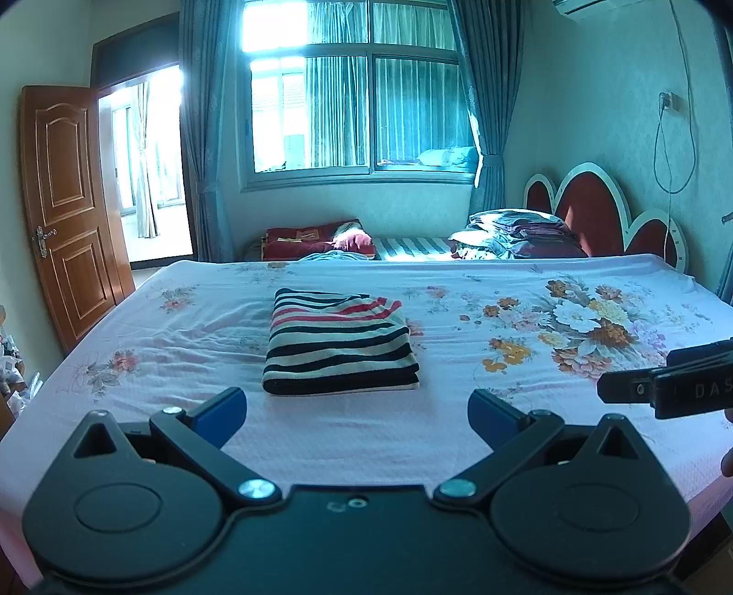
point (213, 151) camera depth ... 1.843 meters
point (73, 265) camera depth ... 1.687 meters
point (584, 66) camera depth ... 1.285 meters
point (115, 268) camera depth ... 2.189 meters
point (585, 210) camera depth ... 1.589 meters
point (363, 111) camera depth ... 2.047 meters
